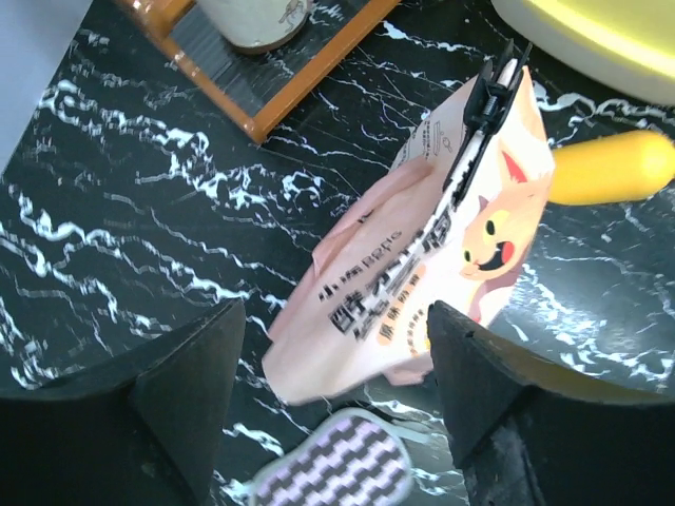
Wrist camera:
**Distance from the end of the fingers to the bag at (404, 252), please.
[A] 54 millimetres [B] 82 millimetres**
B

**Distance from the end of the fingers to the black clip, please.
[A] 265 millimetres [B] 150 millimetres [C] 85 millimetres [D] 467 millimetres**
B

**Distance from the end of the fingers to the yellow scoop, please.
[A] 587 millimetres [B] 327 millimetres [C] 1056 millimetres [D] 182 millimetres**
B

